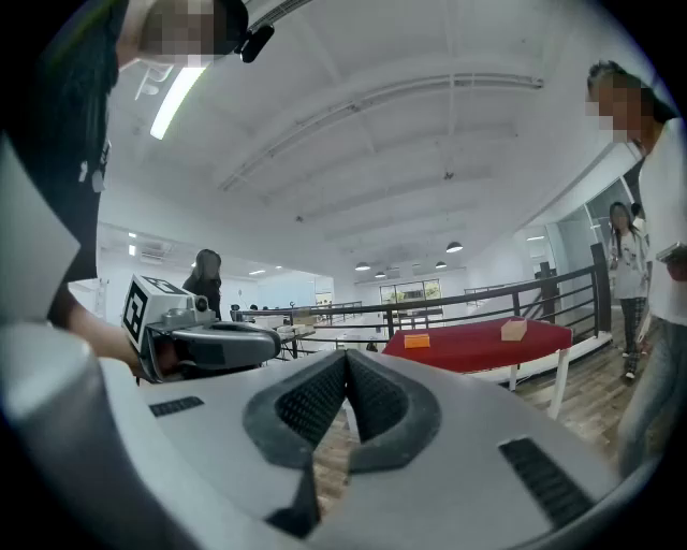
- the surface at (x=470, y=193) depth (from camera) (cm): 384
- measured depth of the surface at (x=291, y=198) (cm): 390
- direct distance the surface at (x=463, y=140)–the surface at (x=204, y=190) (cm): 534
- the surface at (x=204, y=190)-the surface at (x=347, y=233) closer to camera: surface at (x=204, y=190)
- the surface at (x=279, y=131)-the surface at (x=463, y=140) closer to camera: surface at (x=279, y=131)
